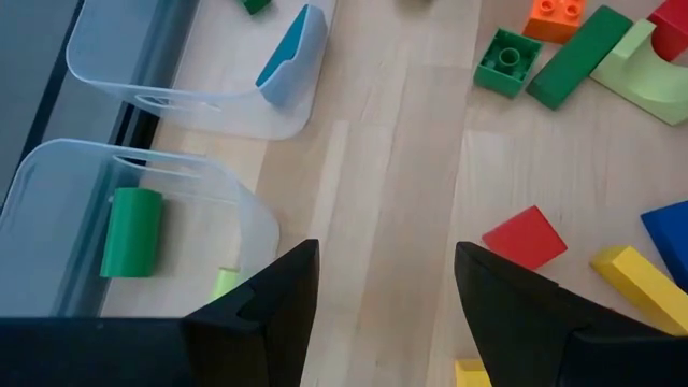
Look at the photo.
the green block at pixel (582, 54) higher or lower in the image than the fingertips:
higher
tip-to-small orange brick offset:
13.0 cm to the right, 9.0 cm up, 16.5 cm forward
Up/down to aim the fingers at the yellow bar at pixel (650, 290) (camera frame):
down
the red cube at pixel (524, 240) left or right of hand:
right
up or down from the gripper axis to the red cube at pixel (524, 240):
down
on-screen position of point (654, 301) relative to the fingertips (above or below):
below
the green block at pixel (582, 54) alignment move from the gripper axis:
14.6 cm to the right, 6.7 cm up
